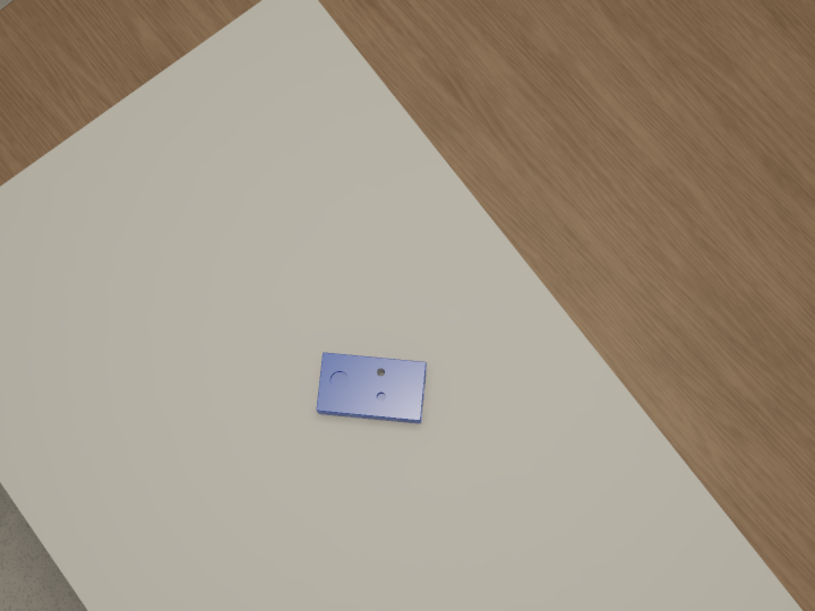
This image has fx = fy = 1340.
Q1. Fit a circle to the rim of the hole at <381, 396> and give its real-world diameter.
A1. 0.007 m

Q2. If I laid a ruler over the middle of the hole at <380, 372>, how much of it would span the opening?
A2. 0.006 m

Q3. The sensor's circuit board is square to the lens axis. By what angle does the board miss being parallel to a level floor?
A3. 11 degrees

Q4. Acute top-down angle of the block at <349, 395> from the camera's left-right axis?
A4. 6 degrees

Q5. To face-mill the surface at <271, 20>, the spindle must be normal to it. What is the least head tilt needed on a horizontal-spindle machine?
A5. 90 degrees

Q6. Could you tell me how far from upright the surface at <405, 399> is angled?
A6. 90 degrees

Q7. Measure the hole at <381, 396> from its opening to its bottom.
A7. 0.008 m

